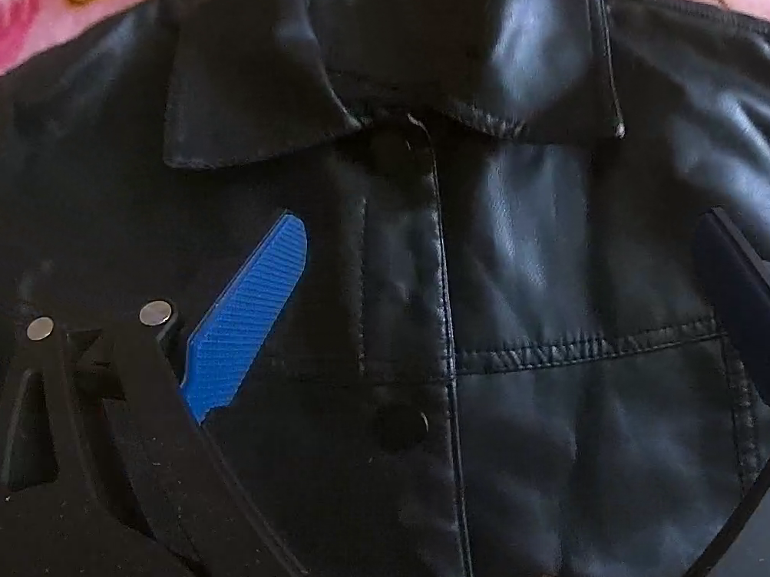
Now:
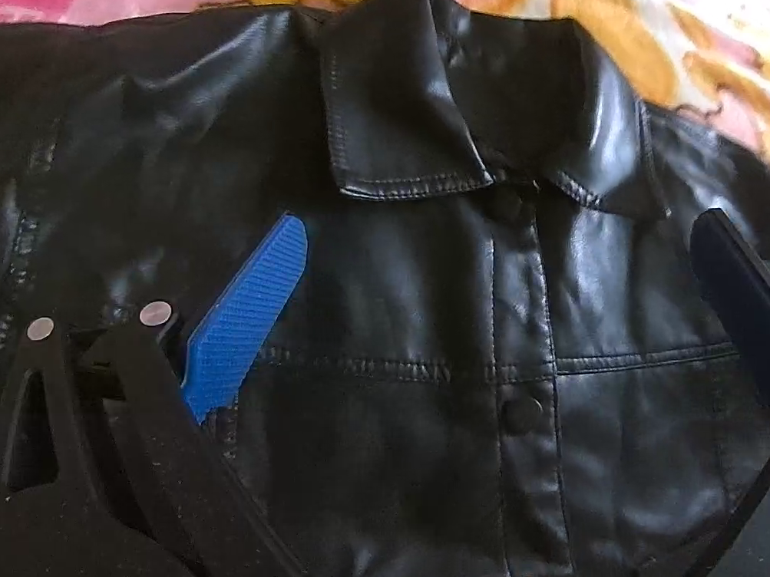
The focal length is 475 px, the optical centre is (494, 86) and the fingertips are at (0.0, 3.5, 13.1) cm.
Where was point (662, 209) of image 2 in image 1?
[614, 127]
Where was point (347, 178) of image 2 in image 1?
[178, 150]
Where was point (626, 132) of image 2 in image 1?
[568, 33]
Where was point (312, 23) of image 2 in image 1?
[182, 3]
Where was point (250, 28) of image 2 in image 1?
[123, 24]
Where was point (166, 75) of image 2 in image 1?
[47, 89]
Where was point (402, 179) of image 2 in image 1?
[247, 141]
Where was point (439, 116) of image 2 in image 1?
[292, 62]
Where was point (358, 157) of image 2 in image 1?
[199, 126]
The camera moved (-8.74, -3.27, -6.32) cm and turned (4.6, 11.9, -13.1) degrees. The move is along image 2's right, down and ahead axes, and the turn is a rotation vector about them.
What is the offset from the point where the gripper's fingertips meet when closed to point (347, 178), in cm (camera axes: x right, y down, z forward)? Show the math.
Same point in image 1: (178, 150)
Lens distortion: too large to triangulate
Depth by eye ≈ 18.3 cm
Right of the camera ≈ -6.0 cm
Down from the camera ≈ 3.7 cm
Offset = (right, down, depth) − fingertips = (-6.0, 3.7, 18.3) − (0.0, 3.5, 13.1) = (-6.0, 0.2, 5.2) cm
Between the fingers? no
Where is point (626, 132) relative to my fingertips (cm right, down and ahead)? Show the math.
Same point in image 1: (568, 33)
Lens distortion: small
Corrected for the turn = (568, 33) rotated by (-4.6, -11.9, 13.1) degrees = (475, 78)
Shift in x = 475 − 626 = -151 px
Pixels from centre = 475 − 494 = -19 px
Depth = (focal length × move right − pixels from centre × move ahead) ÷ shift = (475 × (-8.74) − (-19) × (-6.32)) ÷ (-151) = (-4151.5 − 120.08) ÷ (-151) = -4271.58 ÷ (-151) = 28.3 cm
Right of the camera ≈ 8.1 cm
Down from the camera ≈ 2.8 cm
Offset = (right, down, depth) − fingertips = (8.1, 2.8, 28.3) − (0.0, 3.5, 13.1) = (8.1, -0.7, 15.2) cm
Between the fingers? no
